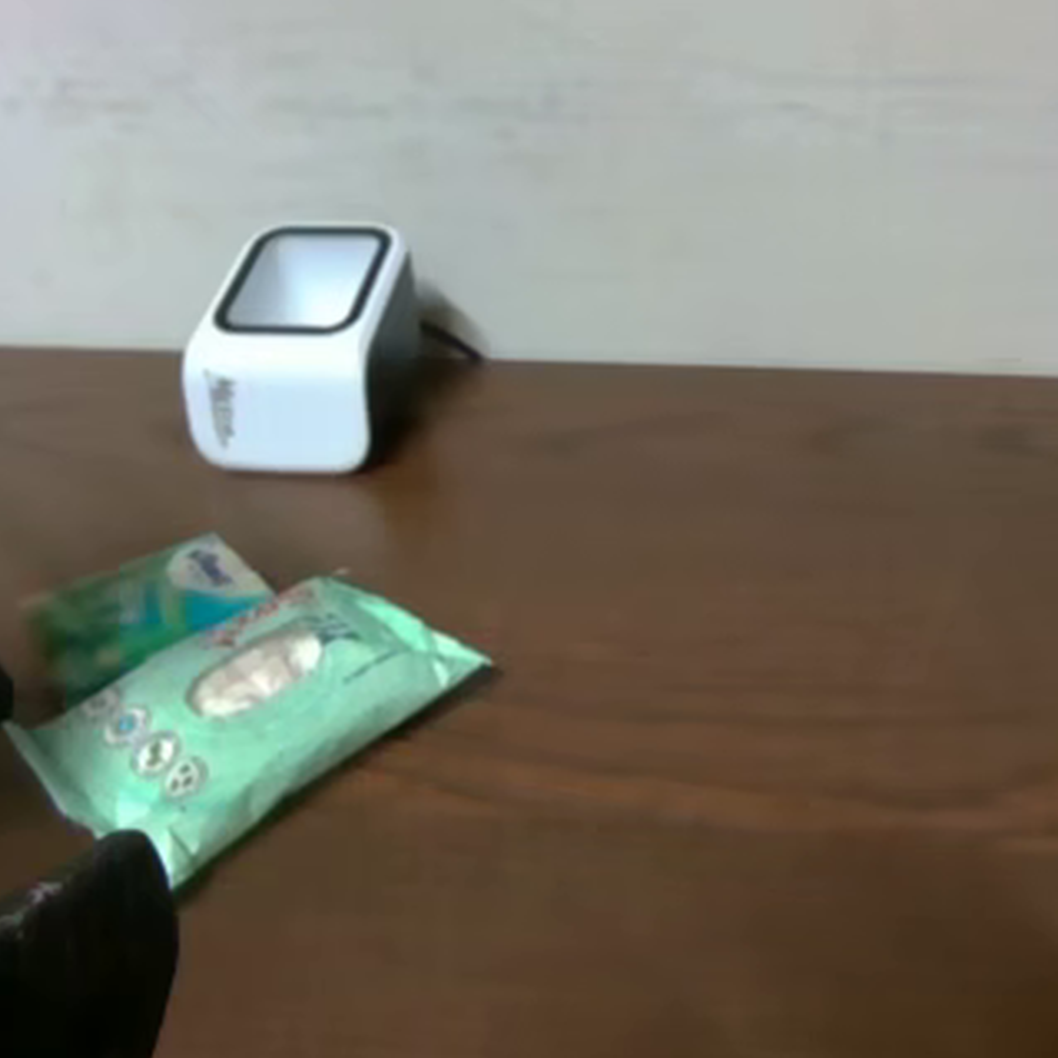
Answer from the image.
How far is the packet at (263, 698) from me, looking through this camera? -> Around 32.7 centimeters
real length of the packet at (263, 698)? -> Around 11.1 centimeters
